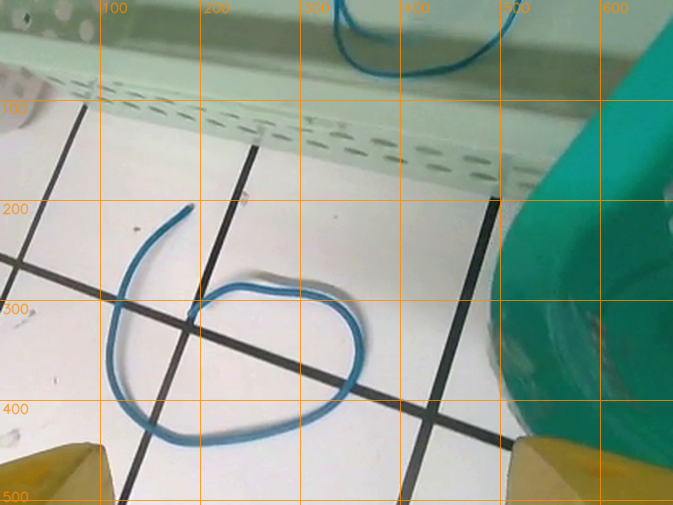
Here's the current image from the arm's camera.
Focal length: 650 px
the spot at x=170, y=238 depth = 26.5 centimetres.
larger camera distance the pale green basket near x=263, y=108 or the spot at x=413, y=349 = The spot at x=413, y=349.
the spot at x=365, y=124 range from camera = 15.9 centimetres.
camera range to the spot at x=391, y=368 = 22.2 centimetres.
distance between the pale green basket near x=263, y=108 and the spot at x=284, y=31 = 11.5 centimetres.
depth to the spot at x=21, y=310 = 28.1 centimetres.
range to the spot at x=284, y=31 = 27.3 centimetres.
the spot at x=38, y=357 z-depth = 27.1 centimetres.
